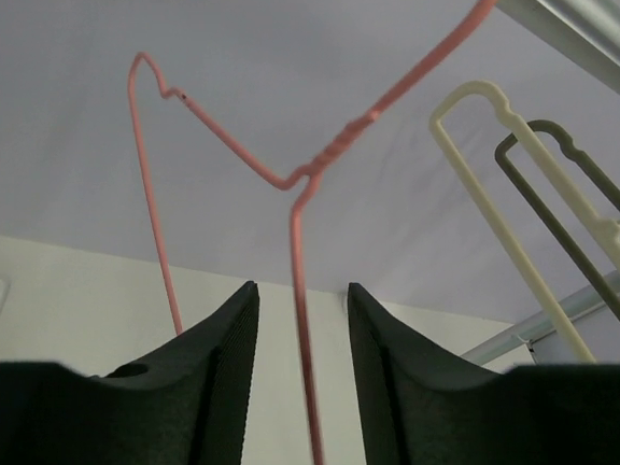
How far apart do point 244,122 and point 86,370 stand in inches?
13.03

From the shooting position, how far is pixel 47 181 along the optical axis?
1.493 ft

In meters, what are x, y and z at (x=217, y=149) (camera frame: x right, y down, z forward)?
(-0.100, -0.090, 0.456)

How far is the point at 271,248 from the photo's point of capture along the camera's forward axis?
60.9cm

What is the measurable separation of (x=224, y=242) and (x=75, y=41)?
303 millimetres

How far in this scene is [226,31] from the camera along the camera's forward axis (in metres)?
0.360

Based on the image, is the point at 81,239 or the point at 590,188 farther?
the point at 590,188

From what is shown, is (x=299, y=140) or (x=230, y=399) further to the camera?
(x=299, y=140)

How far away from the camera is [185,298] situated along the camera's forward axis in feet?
1.931

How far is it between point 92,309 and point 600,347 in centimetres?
98.4

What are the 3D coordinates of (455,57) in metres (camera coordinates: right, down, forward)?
(0.143, -0.171, 0.411)

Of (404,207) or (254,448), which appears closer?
(254,448)

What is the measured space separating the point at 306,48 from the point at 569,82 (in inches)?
11.68

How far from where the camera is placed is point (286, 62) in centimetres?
39.0

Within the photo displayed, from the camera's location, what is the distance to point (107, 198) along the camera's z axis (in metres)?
0.488

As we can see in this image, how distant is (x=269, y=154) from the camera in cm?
47.2

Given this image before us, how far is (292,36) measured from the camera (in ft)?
1.214

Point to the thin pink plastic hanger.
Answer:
(230, 148)
